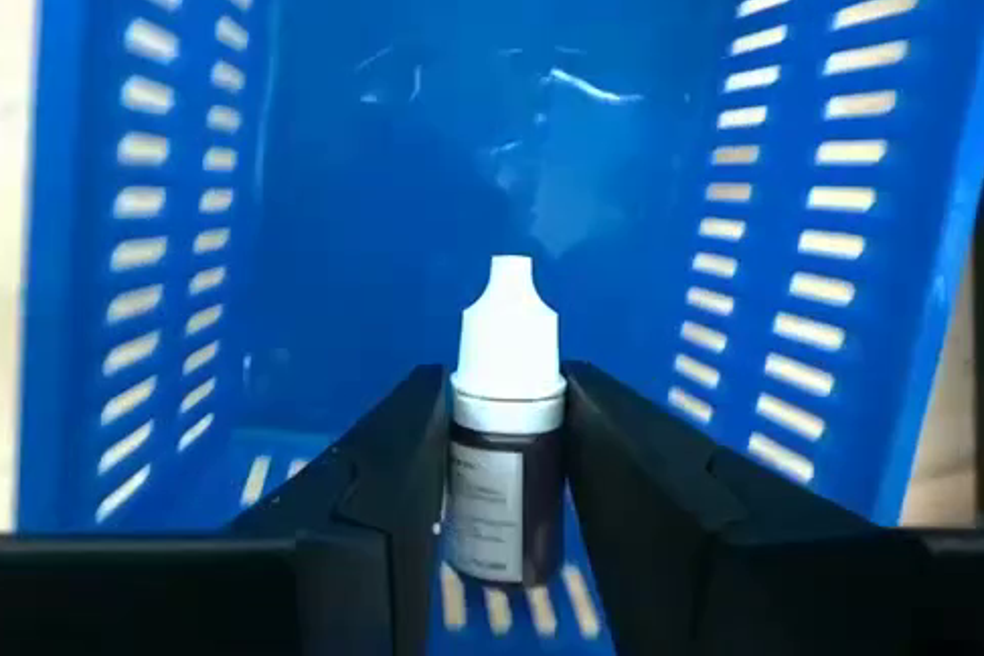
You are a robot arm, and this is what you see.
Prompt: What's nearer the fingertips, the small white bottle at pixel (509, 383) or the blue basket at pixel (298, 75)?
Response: The nearer one: the small white bottle.

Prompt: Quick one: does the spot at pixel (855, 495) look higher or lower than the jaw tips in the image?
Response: In the image, the spot at pixel (855, 495) appears lower than the jaw tips.

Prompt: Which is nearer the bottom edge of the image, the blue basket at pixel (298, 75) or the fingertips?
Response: The fingertips are closer to the bottom edge than the blue basket at pixel (298, 75).

